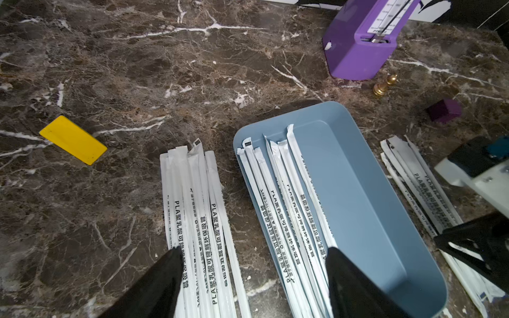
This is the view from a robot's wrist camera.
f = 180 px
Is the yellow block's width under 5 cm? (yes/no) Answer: yes
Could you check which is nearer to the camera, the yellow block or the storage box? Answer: the yellow block
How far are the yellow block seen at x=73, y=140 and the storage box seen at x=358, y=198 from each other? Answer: 39.5 cm
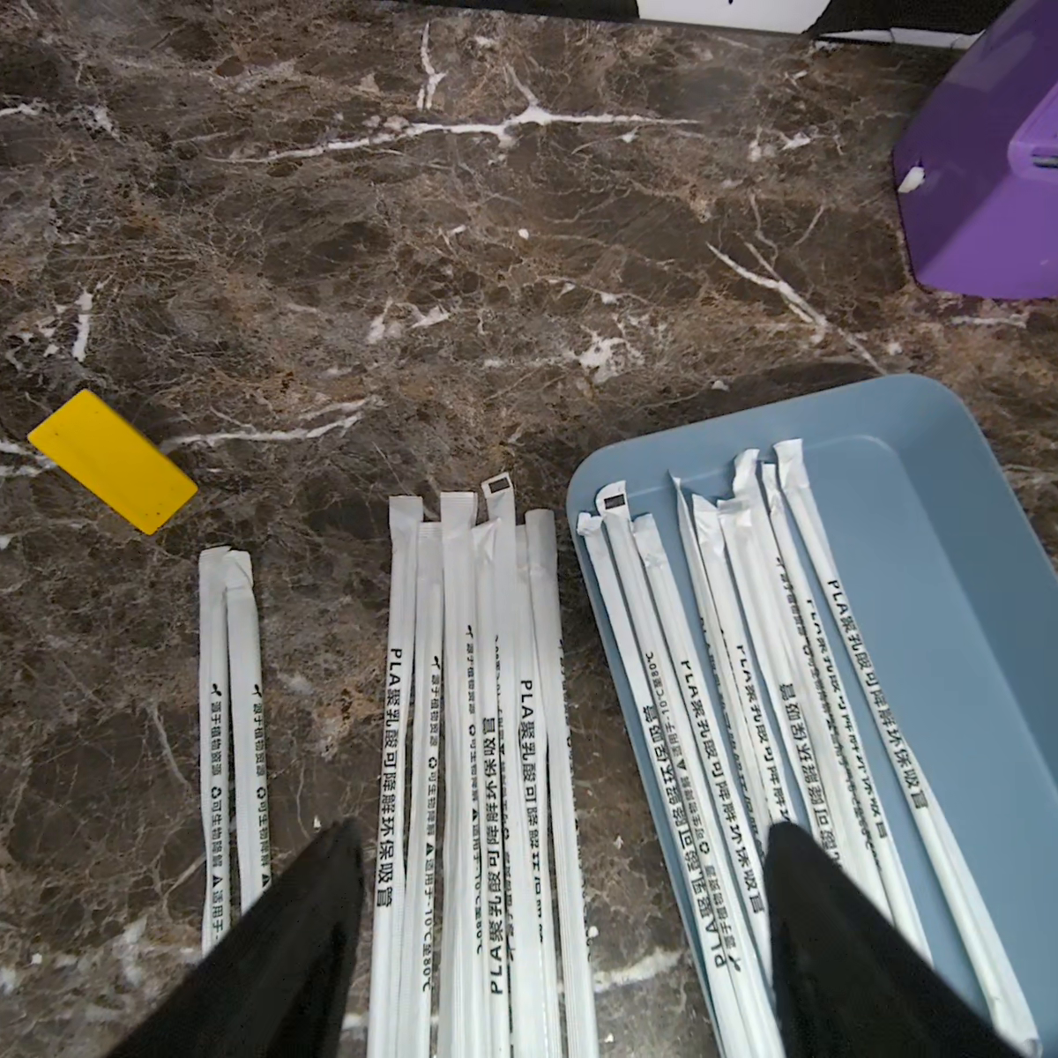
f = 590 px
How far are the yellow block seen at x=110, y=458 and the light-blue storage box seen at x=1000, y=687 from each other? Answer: 40.0 cm
